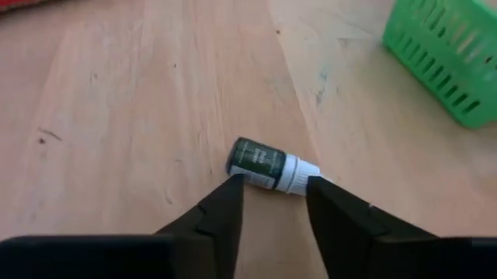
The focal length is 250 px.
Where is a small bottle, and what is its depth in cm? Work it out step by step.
Location: (275, 170)
Edges: (266, 189), (280, 150)
Apparent span = sqrt((280 - 266)^2 + (189 - 150)^2) = 41 px
Real span ≈ 1.9 cm
Depth = focal length * real span / apparent span = 250 * 1.9 / 41 = 11.6 cm
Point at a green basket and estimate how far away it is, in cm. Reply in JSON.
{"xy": [440, 32], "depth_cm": 14.6}
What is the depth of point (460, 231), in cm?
12.3
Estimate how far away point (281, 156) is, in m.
0.11
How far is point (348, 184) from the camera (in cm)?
12.7
